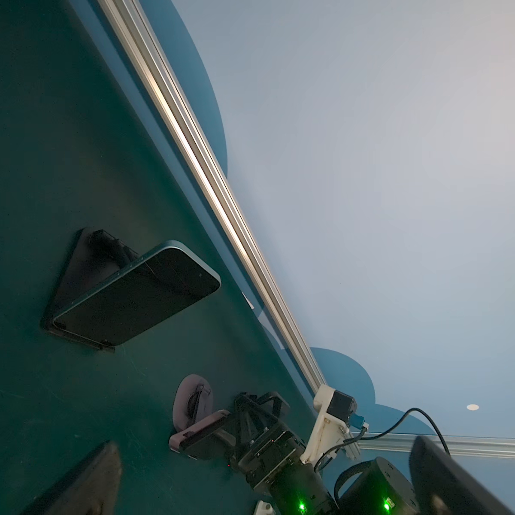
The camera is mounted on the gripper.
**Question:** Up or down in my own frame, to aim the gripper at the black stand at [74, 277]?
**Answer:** Shift down.

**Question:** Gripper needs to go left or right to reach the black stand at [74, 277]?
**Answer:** It's left for the black stand at [74, 277].

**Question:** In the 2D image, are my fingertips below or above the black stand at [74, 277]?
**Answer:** The fingertips appear below the black stand at [74, 277] in the 2D image.

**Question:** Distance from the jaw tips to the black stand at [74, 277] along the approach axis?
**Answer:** Roughly 204 millimeters.

